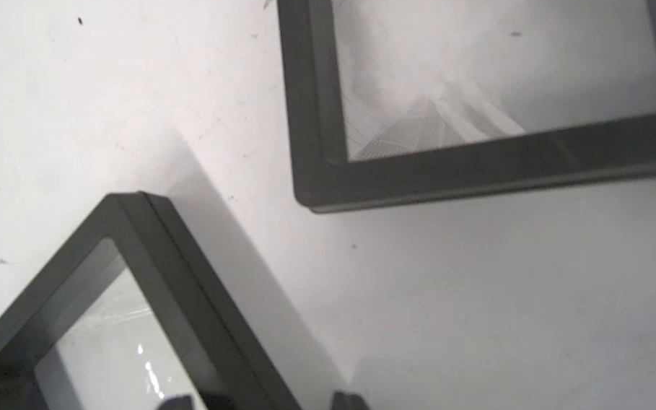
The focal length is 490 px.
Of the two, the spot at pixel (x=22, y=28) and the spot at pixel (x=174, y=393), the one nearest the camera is the spot at pixel (x=174, y=393).
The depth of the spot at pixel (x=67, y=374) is 4.9 inches.
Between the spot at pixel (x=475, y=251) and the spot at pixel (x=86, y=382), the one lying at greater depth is the spot at pixel (x=86, y=382).
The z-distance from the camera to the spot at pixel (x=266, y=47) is 4.4 inches.
